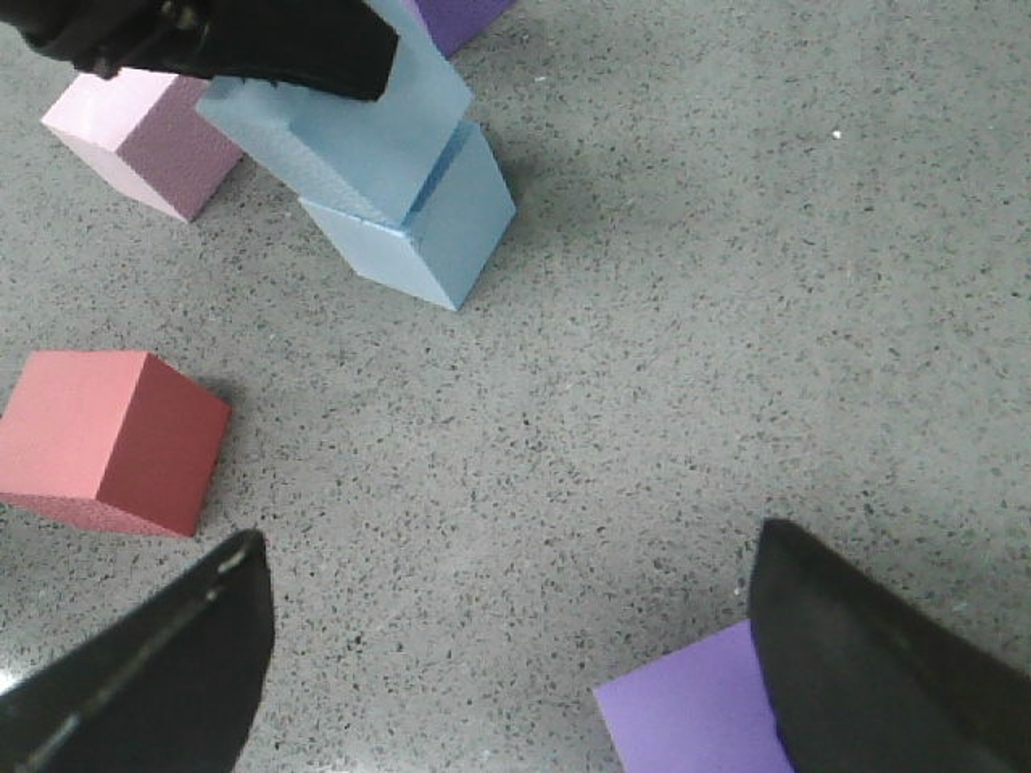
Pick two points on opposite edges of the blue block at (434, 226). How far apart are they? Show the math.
Real size ≈ 8.0 cm
Opposite edges: (352, 266), (507, 192)
Apparent size = √((507 - 352)² + (266 - 192)²) = 172 px
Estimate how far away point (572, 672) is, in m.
0.285
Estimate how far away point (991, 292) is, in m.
0.305
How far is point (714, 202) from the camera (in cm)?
35.4
